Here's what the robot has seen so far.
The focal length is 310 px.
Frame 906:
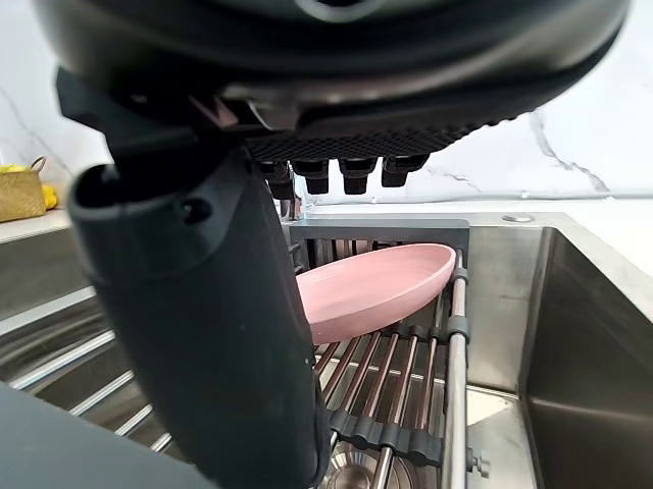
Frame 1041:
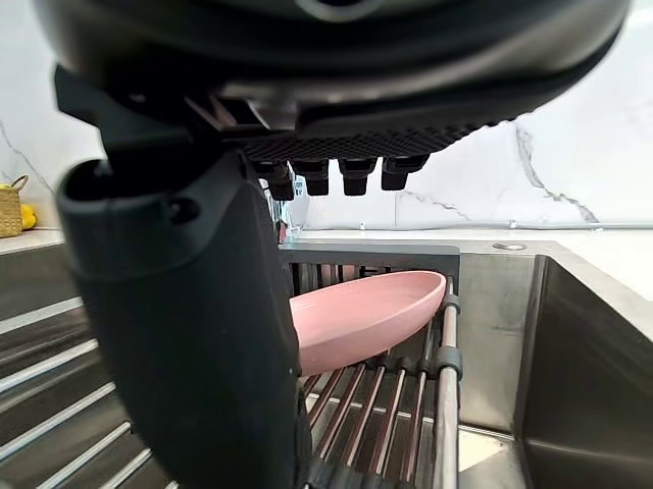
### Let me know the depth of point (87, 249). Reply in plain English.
About 0.04 meters from the camera.

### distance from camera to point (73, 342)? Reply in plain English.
I'd estimate 0.22 meters.

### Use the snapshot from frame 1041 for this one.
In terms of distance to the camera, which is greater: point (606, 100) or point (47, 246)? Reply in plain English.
Point (47, 246) sits farther back.

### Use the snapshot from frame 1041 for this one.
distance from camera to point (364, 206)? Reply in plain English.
Close to 0.49 meters.

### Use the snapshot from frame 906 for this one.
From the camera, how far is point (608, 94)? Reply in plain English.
The camera is 0.36 meters from point (608, 94).

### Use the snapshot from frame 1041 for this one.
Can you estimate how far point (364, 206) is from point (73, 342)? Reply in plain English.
That's roughly 0.38 meters.

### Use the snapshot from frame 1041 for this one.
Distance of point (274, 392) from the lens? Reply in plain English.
0.07 meters from the camera.

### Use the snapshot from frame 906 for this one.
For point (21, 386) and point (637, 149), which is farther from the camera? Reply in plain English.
It's point (637, 149).

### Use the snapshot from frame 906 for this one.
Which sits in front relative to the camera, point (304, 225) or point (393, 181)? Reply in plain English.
Point (393, 181), I think.

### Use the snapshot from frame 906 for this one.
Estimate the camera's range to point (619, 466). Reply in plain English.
0.14 meters from the camera.

